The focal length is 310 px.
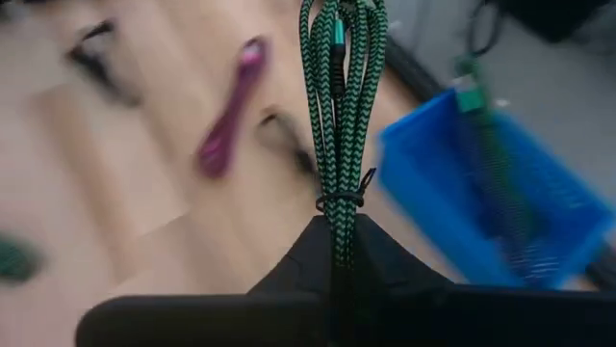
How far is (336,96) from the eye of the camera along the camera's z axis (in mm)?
106

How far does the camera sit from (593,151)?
145.3 cm

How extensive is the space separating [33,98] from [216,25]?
7.54 inches

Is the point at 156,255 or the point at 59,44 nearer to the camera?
the point at 156,255

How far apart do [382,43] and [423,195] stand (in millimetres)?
143

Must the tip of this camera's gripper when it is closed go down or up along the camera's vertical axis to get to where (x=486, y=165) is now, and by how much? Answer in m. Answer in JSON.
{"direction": "up", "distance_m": 0.026}

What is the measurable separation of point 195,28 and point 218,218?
0.753 feet

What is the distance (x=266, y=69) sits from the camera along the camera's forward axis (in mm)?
330

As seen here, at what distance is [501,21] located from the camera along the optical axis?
5.863ft

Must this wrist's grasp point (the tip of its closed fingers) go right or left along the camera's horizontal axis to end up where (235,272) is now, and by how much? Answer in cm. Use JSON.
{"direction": "left", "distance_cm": 6.3}

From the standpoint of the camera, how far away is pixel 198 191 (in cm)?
25.7

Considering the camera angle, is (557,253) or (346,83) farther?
(557,253)

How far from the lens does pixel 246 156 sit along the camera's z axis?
0.28 metres

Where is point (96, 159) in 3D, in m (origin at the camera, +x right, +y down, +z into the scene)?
(-0.175, -0.013, 0.259)

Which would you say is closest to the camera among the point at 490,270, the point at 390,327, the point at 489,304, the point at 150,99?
the point at 489,304

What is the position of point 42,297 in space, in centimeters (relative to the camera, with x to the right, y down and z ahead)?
(-17.7, 8.2, 20.8)

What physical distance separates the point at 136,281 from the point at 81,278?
37 millimetres

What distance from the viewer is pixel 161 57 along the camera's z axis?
32.1 centimetres

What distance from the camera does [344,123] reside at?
104mm

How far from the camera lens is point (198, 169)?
26.6cm

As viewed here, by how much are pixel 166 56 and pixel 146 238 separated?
0.20m

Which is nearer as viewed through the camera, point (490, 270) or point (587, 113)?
point (490, 270)

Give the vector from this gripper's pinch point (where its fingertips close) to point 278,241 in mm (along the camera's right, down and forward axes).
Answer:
(-32, 33, 136)

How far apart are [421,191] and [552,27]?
221.8 cm

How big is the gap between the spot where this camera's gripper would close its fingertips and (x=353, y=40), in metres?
0.07

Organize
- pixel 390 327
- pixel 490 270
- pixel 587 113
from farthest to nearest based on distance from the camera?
1. pixel 587 113
2. pixel 490 270
3. pixel 390 327

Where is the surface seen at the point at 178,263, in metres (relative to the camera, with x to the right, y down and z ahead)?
(-0.093, 0.065, 0.228)
